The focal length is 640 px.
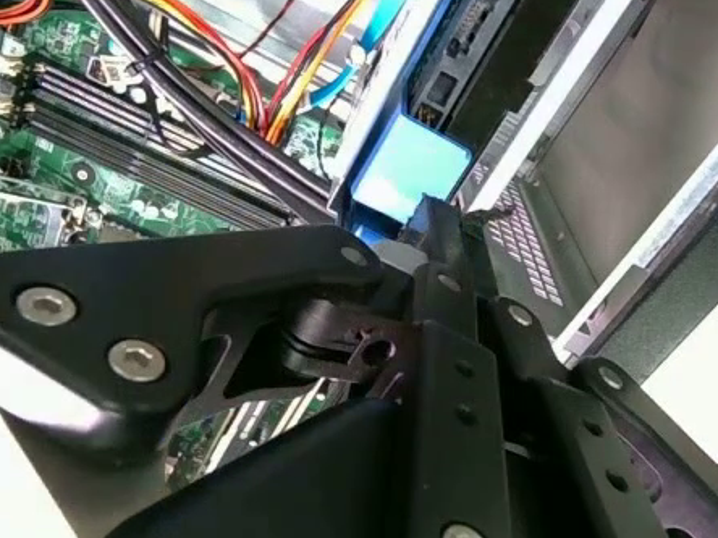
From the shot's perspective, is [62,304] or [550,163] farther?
[550,163]

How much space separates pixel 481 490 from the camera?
0.228 ft

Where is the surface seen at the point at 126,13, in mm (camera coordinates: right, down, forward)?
(-80, -88, 225)

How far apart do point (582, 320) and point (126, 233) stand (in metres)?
0.249

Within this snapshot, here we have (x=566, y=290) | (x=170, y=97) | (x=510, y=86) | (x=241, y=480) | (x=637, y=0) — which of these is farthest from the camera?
(x=637, y=0)

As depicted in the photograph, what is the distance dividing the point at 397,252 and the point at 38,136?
0.257 m

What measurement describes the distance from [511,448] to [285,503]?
40 mm

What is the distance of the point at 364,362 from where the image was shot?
10.7 cm

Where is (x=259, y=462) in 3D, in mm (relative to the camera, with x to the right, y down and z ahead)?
(-11, 22, 71)

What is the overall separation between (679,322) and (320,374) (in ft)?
0.357

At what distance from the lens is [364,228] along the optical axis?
0.175m

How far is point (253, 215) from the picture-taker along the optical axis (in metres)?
0.329

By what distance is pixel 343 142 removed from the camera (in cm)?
18.2

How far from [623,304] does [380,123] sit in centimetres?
8.2

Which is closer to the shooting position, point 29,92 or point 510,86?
point 510,86

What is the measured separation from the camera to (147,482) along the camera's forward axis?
71 millimetres

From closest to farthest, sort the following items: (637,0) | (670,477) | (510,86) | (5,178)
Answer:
(670,477) → (510,86) → (637,0) → (5,178)

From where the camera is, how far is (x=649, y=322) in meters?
0.167

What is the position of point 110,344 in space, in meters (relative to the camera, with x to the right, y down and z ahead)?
(-0.028, 0.009, 0.073)

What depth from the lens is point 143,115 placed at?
0.997 ft

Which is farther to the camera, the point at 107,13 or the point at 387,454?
the point at 107,13

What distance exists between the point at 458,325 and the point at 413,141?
7.1cm

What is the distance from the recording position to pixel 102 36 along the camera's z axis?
29.2 cm
